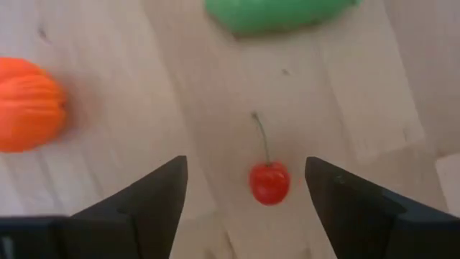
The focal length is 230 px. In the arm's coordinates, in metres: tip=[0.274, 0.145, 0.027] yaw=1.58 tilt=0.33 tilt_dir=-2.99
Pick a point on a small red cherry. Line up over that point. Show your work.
Small red cherry: at (270, 182)
Going straight down, the gripper lands at: (248, 154)
Offset right in the image: about 0.013 m
Offset up in the image: about -0.014 m
Image right, in the arm's axes = (cos(yaw), sin(yaw)) = (cos(1.58), sin(1.58)) = (-0.009, 1.000)
Image up, in the arm's axes = (-sin(yaw), cos(yaw)) = (-1.000, -0.009)
Move = offset right * image right + offset up * image up = 0.013 * (-0.009, 1.000) + (-0.014) * (-1.000, -0.009) = (0.014, 0.013) m
Goal = tip + move = (0.274, 0.145) + (0.014, 0.013) = (0.288, 0.158) m
Distance to move = sqrt(0.014^2 + 0.013^2) = 0.019 m
Lined up to begin with (within 0.02 m)? 0.019 < 0.02, so yes
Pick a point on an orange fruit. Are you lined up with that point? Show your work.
Orange fruit: at (29, 104)
Going straight down, the gripper lands at: (248, 154)
Offset right in the image: about -0.112 m
Offset up in the image: about 0.030 m
Image right, in the arm's axes = (cos(yaw), sin(yaw)) = (cos(1.58), sin(1.58)) = (-0.009, 1.000)
Image up, in the arm's axes = (-sin(yaw), cos(yaw)) = (-1.000, -0.009)
Move = offset right * image right + offset up * image up = -0.112 * (-0.009, 1.000) + 0.030 * (-1.000, -0.009) = (-0.029, -0.112) m
Goal = tip + move = (0.274, 0.145) + (-0.029, -0.112) = (0.245, 0.033) m
Distance to move = sqrt((-0.029)^2 + (-0.112)^2) = 0.116 m
Lined up (within 0.02 m)? 0.116 >= 0.02, so no
